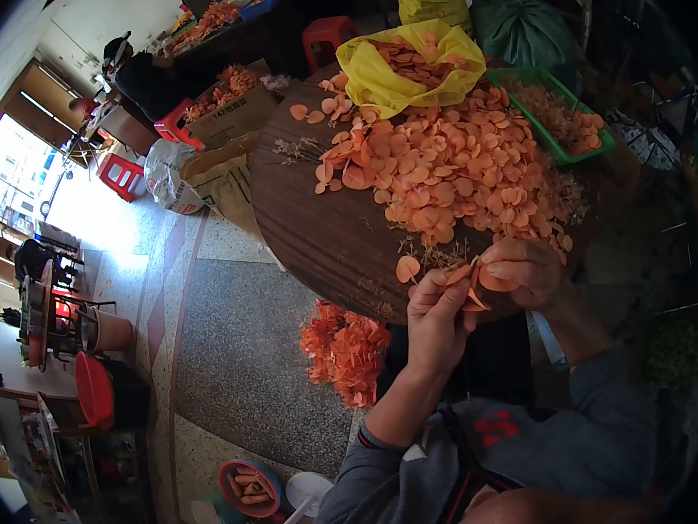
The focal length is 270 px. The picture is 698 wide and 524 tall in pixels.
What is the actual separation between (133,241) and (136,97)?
3.963 feet

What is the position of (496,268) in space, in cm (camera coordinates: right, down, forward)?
(13.5, 0.6, 22.0)

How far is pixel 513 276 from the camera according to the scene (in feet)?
0.672

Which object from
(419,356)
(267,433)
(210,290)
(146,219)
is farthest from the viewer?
(146,219)

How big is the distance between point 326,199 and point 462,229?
0.269m

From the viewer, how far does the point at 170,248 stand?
1.567 metres

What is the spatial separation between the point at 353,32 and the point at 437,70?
129.4 centimetres

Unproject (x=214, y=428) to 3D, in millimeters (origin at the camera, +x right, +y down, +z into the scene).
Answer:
(-730, 915, 1122)

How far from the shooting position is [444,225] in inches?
17.33

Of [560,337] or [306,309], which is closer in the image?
[560,337]

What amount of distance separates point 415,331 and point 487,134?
0.404m

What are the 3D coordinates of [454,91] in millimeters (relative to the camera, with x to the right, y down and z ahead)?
(212, -335, 422)

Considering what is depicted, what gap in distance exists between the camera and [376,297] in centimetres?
44.4

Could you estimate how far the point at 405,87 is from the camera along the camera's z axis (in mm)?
460

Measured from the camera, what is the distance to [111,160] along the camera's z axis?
1585mm

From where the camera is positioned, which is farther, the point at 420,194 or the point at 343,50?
the point at 343,50

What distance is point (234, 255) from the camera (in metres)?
1.405

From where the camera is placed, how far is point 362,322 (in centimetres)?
88.5

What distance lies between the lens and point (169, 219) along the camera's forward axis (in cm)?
165.6

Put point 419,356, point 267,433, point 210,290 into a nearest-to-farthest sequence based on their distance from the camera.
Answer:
point 419,356 < point 267,433 < point 210,290

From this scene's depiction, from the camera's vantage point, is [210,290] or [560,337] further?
[210,290]

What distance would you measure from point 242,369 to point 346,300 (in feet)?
3.348

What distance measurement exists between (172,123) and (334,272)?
1760 millimetres
